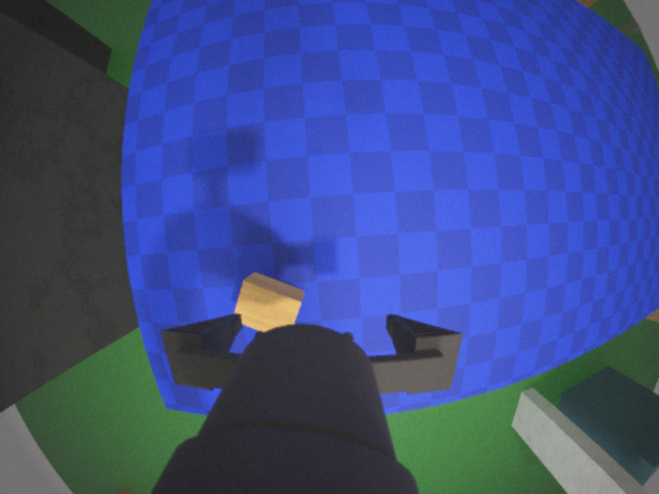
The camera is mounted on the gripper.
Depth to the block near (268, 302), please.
approximately 0.225 meters

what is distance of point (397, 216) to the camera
approximately 0.257 meters

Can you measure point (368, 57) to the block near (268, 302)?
approximately 0.273 meters

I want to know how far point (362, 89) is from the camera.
approximately 0.245 meters

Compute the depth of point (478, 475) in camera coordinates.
approximately 1.282 meters

